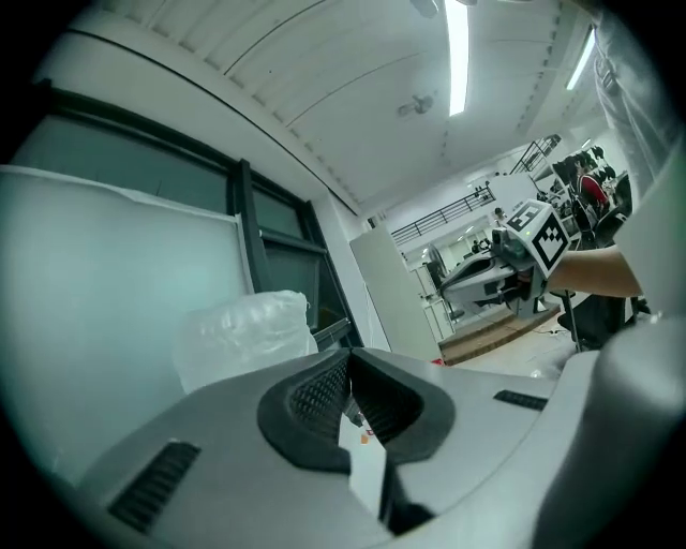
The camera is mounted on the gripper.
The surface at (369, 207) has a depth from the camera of 282.3 centimeters.
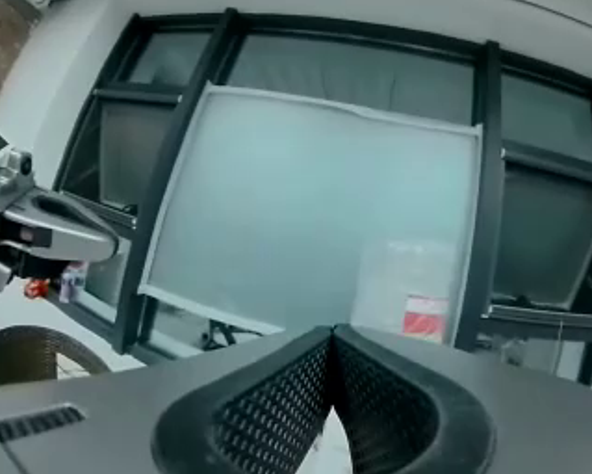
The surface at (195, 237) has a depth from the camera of 146.3 centimeters.
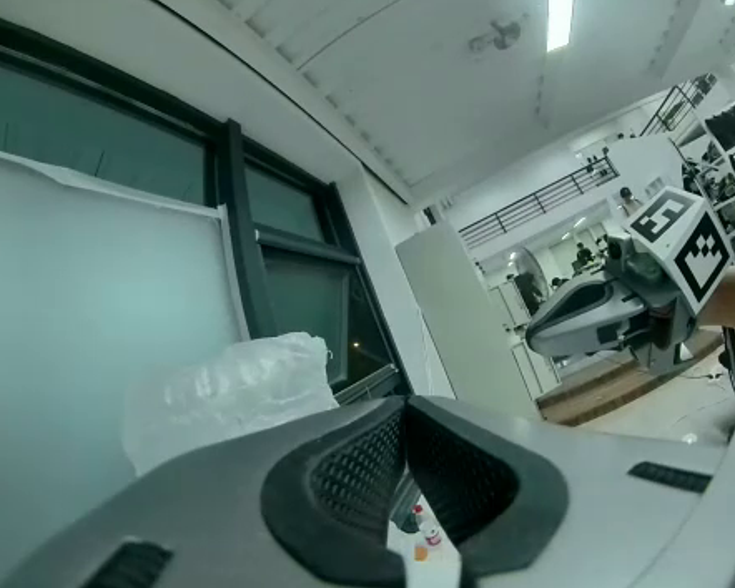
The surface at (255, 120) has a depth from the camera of 114.9 centimeters.
